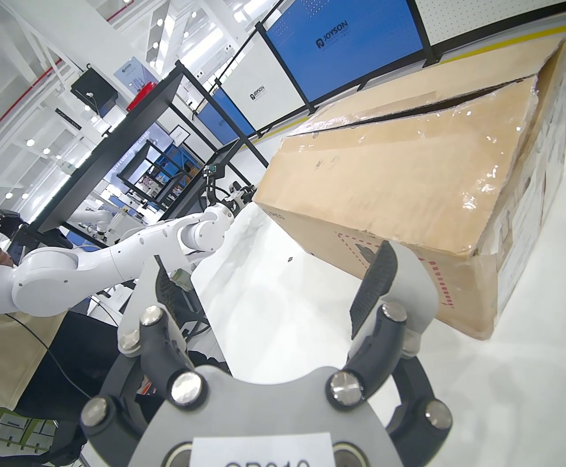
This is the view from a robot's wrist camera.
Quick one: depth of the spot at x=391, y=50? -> approx. 179.9 centimeters
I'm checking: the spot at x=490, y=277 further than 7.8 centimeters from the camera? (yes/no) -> yes
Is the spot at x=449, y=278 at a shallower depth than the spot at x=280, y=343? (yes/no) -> yes
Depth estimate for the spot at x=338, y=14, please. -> approx. 175.8 centimeters
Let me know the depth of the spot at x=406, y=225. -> approx. 14.6 centimeters
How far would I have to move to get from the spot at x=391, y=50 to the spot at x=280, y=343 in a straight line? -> approx. 259.1 centimeters
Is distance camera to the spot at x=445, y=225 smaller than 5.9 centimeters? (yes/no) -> no
